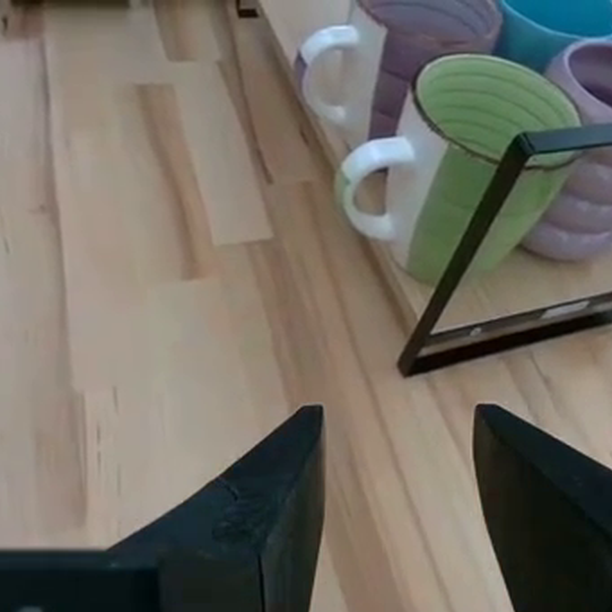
Which is safer from a crop that removes the bottom part of the photo, the thin black post at pixel (517, 155) or the ribbed lilac mug at pixel (401, 33)? Answer: the ribbed lilac mug
To increase the gap between the ribbed lilac mug at pixel (401, 33) and the blue mug at pixel (537, 38) by moving only the ribbed lilac mug at pixel (401, 33), do I sweep it left or right in the image? Answer: left
Which direction, right or left, in the image should the thin black post at pixel (517, 155) be carried to place it onto the ribbed lilac mug at pixel (401, 33)? Answer: left
Would the blue mug at pixel (537, 38) have a smaller row number than the thin black post at pixel (517, 155) in an image array where row 0 is the top? Answer: yes
